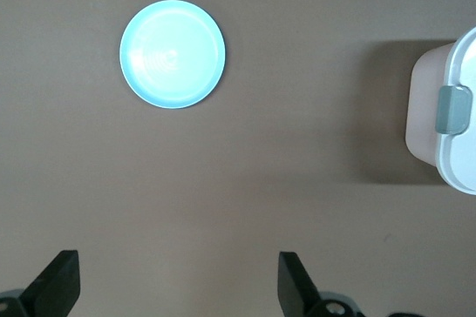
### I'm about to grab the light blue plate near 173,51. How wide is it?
183 millimeters

